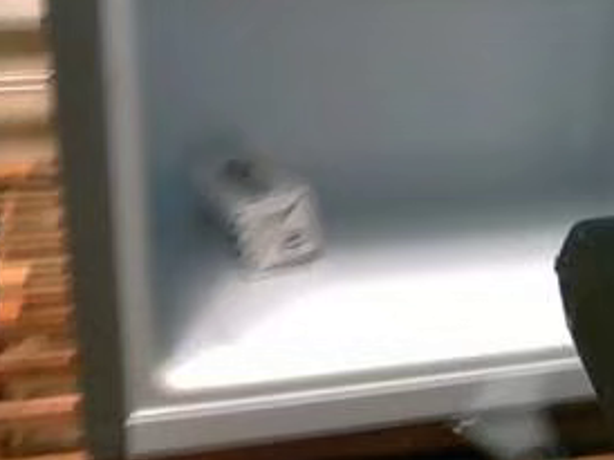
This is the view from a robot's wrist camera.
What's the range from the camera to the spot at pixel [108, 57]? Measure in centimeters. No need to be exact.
Roughly 32 cm.

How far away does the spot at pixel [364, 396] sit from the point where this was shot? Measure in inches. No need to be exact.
Estimated at 17 in.

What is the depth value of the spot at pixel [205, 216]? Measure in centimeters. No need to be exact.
About 54 cm.

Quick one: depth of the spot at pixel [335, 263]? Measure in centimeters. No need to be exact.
It's 51 cm away.

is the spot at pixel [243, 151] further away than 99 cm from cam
No.

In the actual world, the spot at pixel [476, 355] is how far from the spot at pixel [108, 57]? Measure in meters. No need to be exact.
About 0.24 m.

